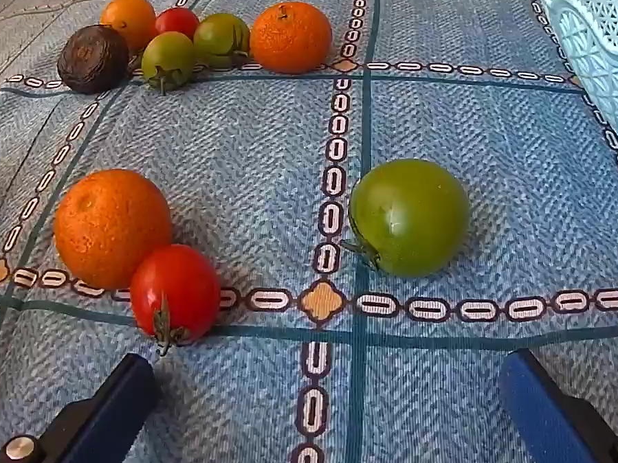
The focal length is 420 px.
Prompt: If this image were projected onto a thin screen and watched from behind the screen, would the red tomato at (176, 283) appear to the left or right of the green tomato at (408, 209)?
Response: Right.

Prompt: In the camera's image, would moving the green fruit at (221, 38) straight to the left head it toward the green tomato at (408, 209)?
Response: No.

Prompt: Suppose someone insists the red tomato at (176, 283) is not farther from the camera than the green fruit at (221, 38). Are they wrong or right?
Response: Right.

